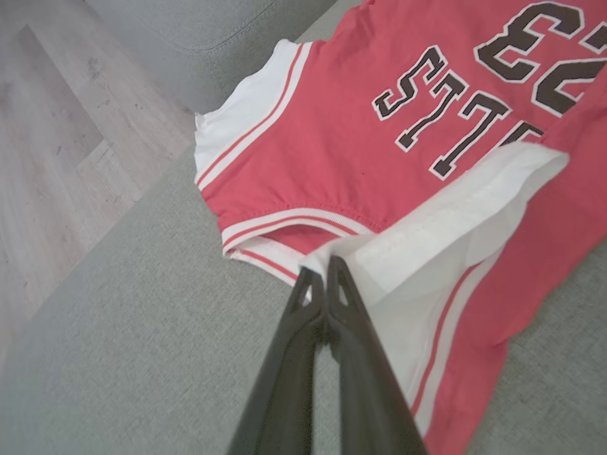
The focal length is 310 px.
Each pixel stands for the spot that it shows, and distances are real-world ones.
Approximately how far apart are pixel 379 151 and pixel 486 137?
2.62 inches

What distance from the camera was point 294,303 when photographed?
0.281 ft

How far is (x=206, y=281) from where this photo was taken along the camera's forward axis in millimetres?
232

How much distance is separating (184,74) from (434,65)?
0.382 metres

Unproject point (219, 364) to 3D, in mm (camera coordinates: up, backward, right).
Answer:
(-92, -205, -56)

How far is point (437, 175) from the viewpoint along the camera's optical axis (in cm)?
19.0

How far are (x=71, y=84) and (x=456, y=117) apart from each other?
1.439 metres

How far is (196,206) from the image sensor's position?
26.8cm

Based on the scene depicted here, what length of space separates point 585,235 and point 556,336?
2.20 inches

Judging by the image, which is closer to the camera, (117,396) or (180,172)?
(117,396)

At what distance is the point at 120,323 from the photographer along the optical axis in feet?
0.829

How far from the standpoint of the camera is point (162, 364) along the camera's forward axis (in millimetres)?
222

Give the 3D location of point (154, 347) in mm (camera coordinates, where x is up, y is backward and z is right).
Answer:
(-89, -230, -110)

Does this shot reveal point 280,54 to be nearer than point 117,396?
No

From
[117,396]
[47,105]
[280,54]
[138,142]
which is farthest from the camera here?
[47,105]

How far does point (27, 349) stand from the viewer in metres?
0.299

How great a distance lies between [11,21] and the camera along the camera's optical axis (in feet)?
5.380

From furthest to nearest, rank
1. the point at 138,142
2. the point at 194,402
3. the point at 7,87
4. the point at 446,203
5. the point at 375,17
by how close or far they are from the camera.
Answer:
the point at 7,87 > the point at 138,142 > the point at 375,17 > the point at 194,402 > the point at 446,203

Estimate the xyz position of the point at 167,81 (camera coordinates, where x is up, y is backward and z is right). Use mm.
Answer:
(254, -557, -237)

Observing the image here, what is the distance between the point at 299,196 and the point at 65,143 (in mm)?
1170

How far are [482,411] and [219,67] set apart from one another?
1.522ft

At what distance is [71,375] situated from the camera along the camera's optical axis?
256 millimetres

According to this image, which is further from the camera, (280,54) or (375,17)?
(280,54)
